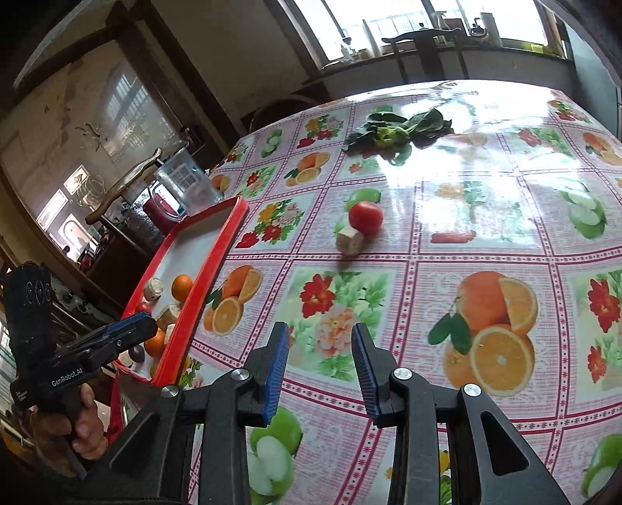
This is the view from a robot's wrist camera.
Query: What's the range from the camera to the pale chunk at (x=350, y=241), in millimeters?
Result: 204 mm.
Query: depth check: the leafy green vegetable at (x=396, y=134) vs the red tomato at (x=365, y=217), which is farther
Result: The leafy green vegetable.
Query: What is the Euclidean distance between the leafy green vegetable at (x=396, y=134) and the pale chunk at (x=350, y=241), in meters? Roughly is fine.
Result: 0.20 m.
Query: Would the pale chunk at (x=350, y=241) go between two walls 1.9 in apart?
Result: Yes.
